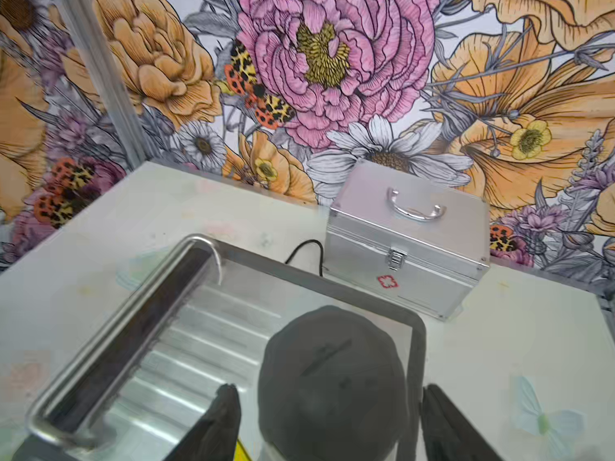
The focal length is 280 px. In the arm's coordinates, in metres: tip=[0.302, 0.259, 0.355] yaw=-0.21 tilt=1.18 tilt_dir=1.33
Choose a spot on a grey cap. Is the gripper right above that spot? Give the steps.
Grey cap: pixel (331, 396)
Where the gripper would land: (326, 416)
Error right in the image ≈ 0.002 m
Error up in the image ≈ 0.006 m
Image right, in the arm's axes = (cos(yaw), sin(yaw)) = (cos(-0.21), sin(-0.21)) = (0.978, -0.208)
Image up, in the arm's axes = (-sin(yaw), cos(yaw)) = (0.208, 0.978)
Move = error right · image right + error up · image up = 0.002 · (0.978, -0.208) + 0.006 · (0.208, 0.978) = (0.003, 0.005) m
Goal = tip + move = (0.302, 0.259) + (0.003, 0.005) = (0.305, 0.264) m
Distance to move = √(0.003² + 0.005²) = 0.006 m
Lined up (within 0.02 m)? 0.006 < 0.02, so yes
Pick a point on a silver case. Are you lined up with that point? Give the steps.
Silver case: pixel (443, 246)
Where the gripper would land: (326, 416)
Error right in the image ≈ 0.189 m
Error up in the image ≈ 0.250 m
Image right, in the arm's axes = (cos(yaw), sin(yaw)) = (cos(-0.21), sin(-0.21)) = (0.978, -0.208)
Image up, in the arm's axes = (-sin(yaw), cos(yaw)) = (0.208, 0.978)
Move = error right · image right + error up · image up = 0.189 · (0.978, -0.208) + 0.250 · (0.208, 0.978) = (0.237, 0.205) m
Goal = tip + move = (0.302, 0.259) + (0.237, 0.205) = (0.539, 0.464) m
Distance to move = √(0.237² + 0.205²) = 0.313 m
Lined up (within 0.02 m)? 0.313 ≥ 0.02, so no
